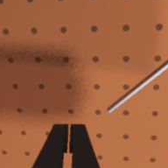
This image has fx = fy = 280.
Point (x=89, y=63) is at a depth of 21.3cm.
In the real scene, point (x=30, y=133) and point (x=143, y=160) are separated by 10.3cm, point to point.
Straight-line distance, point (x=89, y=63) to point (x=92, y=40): 1.8cm.
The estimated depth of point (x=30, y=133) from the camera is 24.7cm.
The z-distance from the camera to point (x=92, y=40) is 20.6cm.
